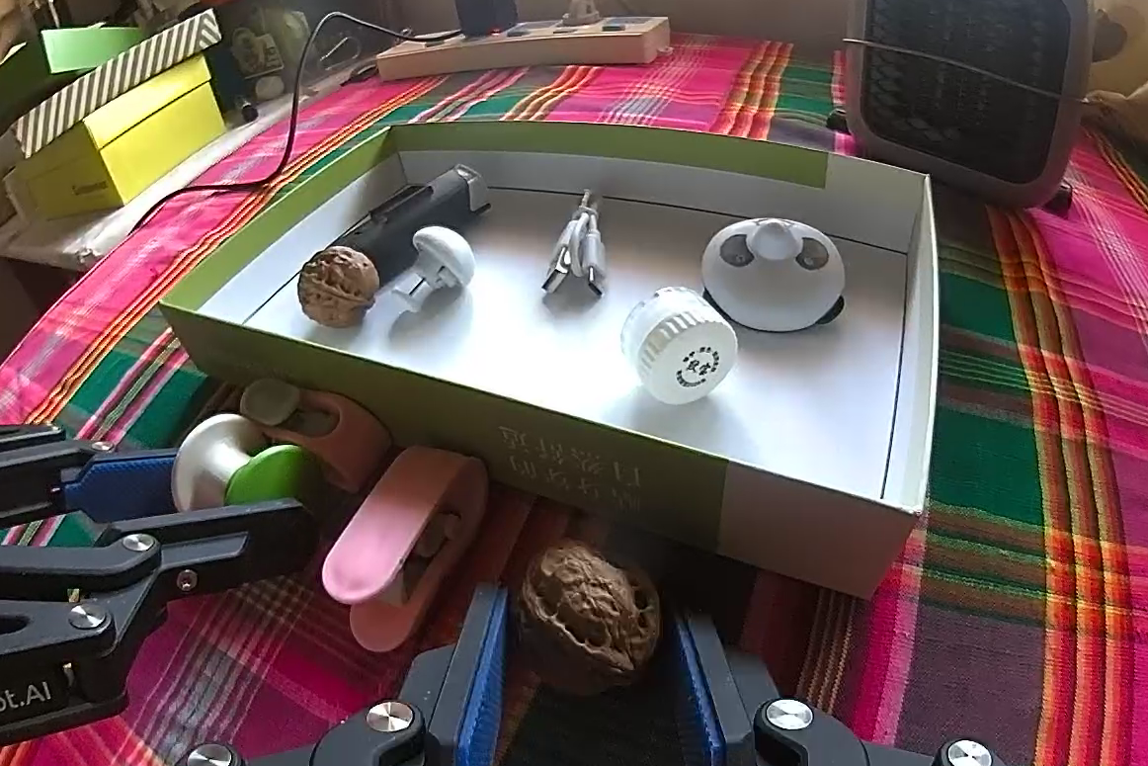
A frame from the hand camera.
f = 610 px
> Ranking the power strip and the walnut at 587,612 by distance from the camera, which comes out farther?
The power strip
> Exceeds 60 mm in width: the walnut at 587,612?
No
